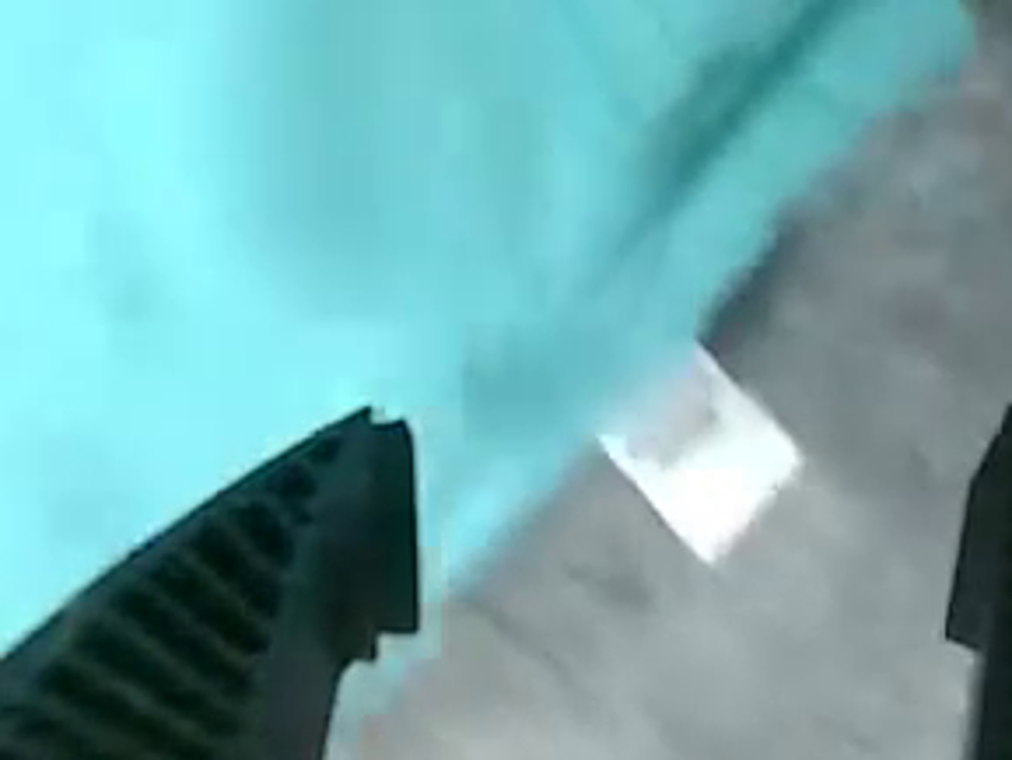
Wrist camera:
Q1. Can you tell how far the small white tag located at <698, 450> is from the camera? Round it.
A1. 6 in

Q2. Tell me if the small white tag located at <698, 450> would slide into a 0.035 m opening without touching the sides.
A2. Yes

